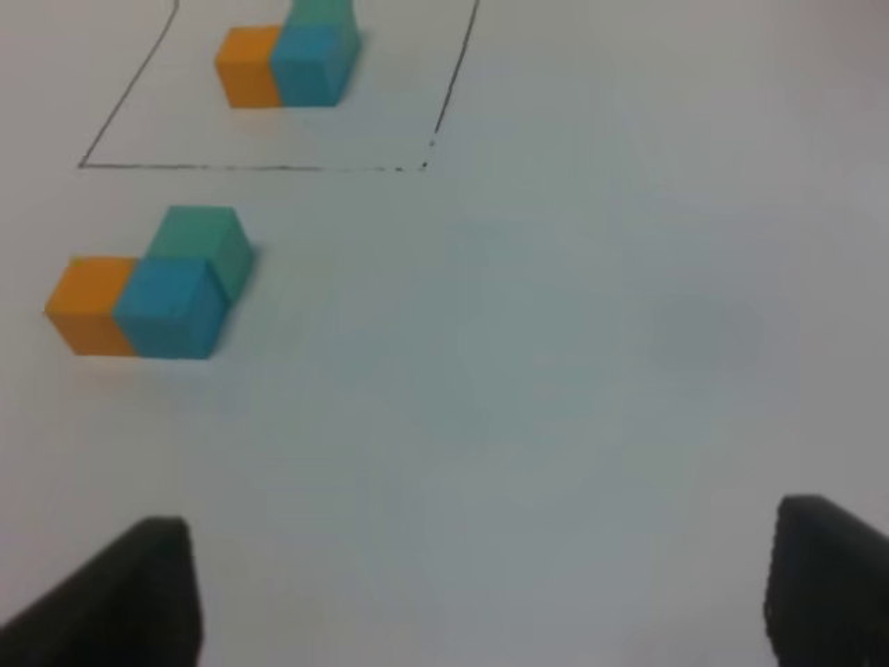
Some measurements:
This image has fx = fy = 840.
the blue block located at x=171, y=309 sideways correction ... Left by 13 centimeters
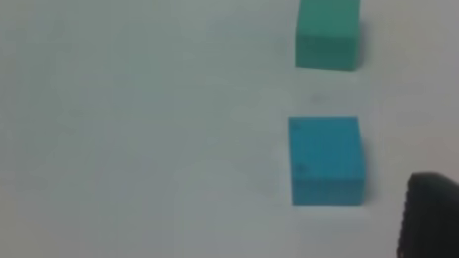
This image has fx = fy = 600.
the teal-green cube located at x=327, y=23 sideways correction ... Right by 12 centimeters
